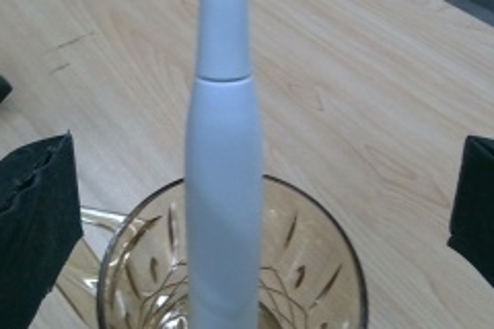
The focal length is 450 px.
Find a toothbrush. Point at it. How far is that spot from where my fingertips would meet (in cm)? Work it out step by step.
Where the fingertips would meet: pixel (262, 161), depth ≈ 11.2 cm
Toothbrush: pixel (223, 128), depth ≈ 11.8 cm
Ahead = object depth - fingertip depth = 11.8 - 11.2 = 0.6 cm
Right of the fingertips ≈ -1.0 cm
Down from the fingertips ≈ -0.8 cm
Straight-line distance = √(ahead² + right² + down²) = √(0.6² + (-1.0)² + (-0.8)²) = 1.4 cm
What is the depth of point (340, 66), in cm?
32.8
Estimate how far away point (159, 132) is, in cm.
28.0
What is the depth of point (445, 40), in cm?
35.4
